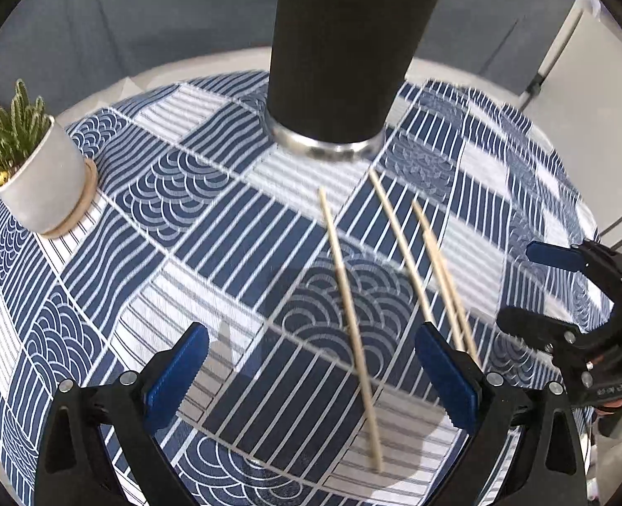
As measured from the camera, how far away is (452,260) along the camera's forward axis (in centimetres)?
17.5

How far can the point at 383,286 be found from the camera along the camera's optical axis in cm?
15.7

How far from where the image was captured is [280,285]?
14.8cm

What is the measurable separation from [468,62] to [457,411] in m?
0.611

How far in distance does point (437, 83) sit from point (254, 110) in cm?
31.0

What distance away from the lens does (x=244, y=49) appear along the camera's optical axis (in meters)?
0.264

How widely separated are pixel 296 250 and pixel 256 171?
0.070 metres

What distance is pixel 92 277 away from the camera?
127 mm

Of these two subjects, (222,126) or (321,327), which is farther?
(222,126)

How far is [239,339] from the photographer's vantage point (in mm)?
131

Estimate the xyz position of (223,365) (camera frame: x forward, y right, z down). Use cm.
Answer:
(12.4, -4.7, 6.1)

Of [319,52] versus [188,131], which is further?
[188,131]

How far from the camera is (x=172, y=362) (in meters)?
0.074

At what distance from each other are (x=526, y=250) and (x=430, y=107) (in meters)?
0.215

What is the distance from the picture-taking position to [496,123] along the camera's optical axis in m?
0.305

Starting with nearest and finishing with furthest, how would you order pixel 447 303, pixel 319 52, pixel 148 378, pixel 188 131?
pixel 148 378, pixel 319 52, pixel 447 303, pixel 188 131

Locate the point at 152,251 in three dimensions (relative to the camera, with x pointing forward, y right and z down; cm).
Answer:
(14.3, -10.2, -0.1)

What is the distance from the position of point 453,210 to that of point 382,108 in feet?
0.345

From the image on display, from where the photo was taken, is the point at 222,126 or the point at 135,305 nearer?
the point at 135,305

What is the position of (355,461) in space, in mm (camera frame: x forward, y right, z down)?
(109, 26, 119)

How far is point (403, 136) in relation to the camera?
228 mm

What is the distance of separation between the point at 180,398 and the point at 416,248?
168 millimetres

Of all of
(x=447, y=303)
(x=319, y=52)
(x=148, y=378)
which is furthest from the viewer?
(x=447, y=303)
